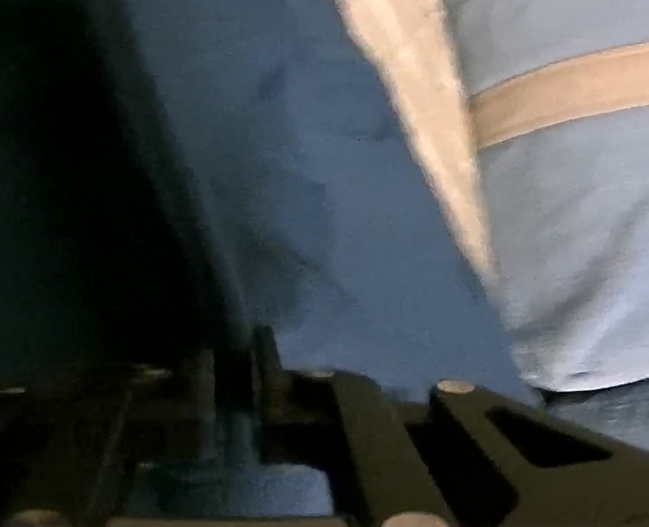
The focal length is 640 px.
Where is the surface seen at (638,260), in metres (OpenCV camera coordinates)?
(0.190, 0.003, 0.358)

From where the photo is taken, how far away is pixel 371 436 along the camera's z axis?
8.0 centimetres

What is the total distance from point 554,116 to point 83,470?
38.7 centimetres

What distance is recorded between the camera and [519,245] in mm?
403

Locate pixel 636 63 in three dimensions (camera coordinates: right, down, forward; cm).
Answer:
(20.5, -12.0, 36.7)

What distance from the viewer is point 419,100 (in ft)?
1.321

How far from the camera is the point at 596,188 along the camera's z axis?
0.373m

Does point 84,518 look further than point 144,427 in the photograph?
No

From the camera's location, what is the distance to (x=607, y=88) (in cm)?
37.4

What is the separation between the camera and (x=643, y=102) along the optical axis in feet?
1.196

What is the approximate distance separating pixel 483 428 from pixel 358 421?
0.054 ft

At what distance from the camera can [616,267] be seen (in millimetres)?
362

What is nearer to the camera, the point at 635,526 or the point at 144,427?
the point at 635,526

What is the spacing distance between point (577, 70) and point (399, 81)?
4.71 inches

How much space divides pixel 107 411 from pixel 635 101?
38.3 cm

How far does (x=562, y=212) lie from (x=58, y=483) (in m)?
0.371

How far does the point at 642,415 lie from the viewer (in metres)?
0.364

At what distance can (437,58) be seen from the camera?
439mm

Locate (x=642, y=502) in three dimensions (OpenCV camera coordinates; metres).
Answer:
(0.036, 0.027, 0.062)
